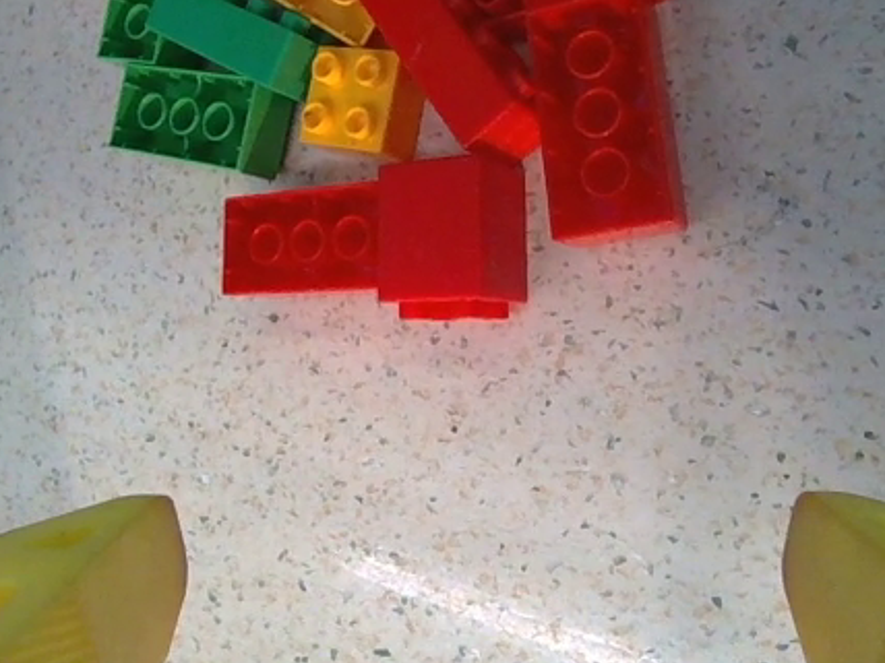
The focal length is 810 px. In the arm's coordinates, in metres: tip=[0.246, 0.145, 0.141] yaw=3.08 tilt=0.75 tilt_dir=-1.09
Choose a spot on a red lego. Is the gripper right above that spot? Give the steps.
Red lego: pixel (474, 81)
Spot straight below the gripper: (701, 442)
Gap right in the picture ≈ -0.048 m
Gap up in the picture ≈ 0.095 m
Picture right, in the arm's axes = (cos(yaw), sin(yaw)) = (cos(3.08), sin(3.08)) = (-0.998, 0.062)
Picture up, in the arm's axes = (-sin(yaw), cos(yaw)) = (-0.062, -0.998)
Move = gap right × picture right + gap up × picture up = -0.048 × (-0.998, 0.062) + 0.095 × (-0.062, -0.998) = (0.042, -0.098) m
New position = tip + move = (0.246, 0.145) + (0.042, -0.098) = (0.288, 0.047) m
Length of the move = √(0.042² + (-0.098)²) = 0.107 m
Lined up (within 0.02 m)? 0.107 ≥ 0.02, so no
